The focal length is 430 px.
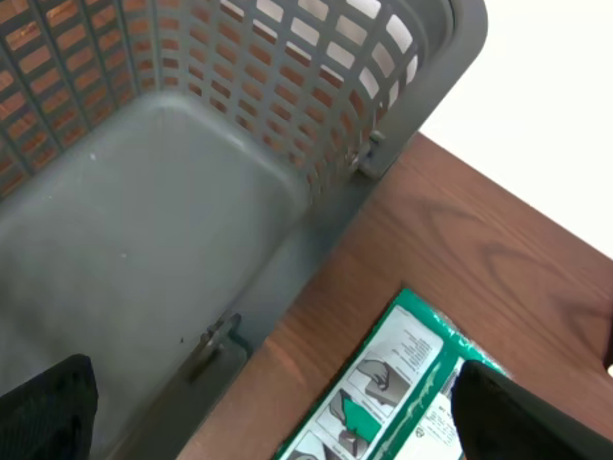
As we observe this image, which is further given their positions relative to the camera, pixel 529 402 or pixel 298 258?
pixel 298 258

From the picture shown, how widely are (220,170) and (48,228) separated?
0.187 metres

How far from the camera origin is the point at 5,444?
6.2 cm

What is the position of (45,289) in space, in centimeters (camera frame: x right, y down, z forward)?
(-24.7, 5.6, 38.7)

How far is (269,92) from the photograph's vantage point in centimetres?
41.2

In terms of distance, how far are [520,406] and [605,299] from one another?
1.829 ft

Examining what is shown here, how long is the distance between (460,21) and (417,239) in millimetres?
297

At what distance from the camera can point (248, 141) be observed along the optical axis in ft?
1.604

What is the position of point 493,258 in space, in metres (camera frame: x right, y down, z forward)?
(0.219, 0.034, 0.518)

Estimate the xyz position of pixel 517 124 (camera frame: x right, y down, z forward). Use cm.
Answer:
(23.7, -11.9, 49.8)

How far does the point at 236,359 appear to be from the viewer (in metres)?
0.166

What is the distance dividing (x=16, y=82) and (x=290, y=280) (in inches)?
11.76

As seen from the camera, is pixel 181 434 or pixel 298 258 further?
pixel 298 258

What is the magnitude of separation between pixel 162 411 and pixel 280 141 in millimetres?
353

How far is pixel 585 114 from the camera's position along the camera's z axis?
449mm

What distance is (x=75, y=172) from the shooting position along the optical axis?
17.20 inches

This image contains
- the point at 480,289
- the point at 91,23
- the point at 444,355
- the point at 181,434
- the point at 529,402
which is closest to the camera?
the point at 529,402

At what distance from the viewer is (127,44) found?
40.5cm

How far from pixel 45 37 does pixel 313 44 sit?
0.211 meters

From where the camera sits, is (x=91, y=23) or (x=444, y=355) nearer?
(x=91, y=23)

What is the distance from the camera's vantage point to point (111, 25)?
374 millimetres

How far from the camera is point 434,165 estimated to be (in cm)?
55.9

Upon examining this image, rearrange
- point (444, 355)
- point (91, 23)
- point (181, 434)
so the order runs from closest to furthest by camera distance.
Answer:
point (181, 434)
point (91, 23)
point (444, 355)
